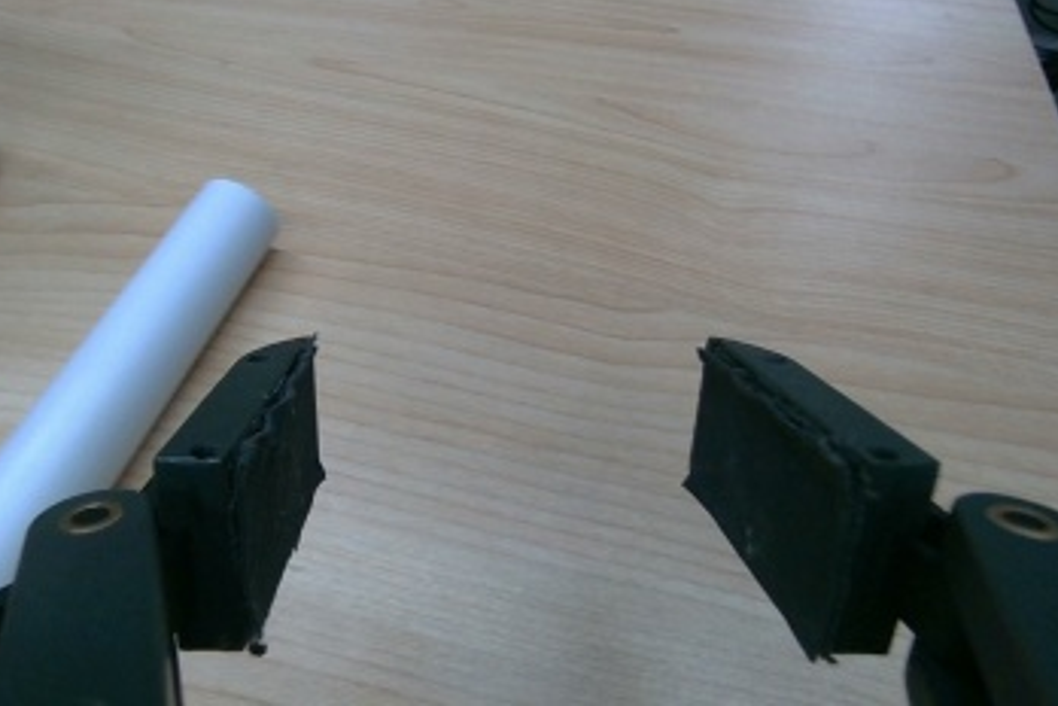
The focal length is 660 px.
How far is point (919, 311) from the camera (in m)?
0.185
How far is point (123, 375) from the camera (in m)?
0.158
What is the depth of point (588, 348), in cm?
18.1
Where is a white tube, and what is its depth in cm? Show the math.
Location: (71, 445)
Edge pixels: (34, 404), (121, 471)
Size in the image = sqrt((121 - 34)^2 + (471 - 404)^2) = 110 px
Real size: about 2.5 cm
Distance = focal length * real size / size in the image = 660 * 2.5 / 110 = 15.0 cm
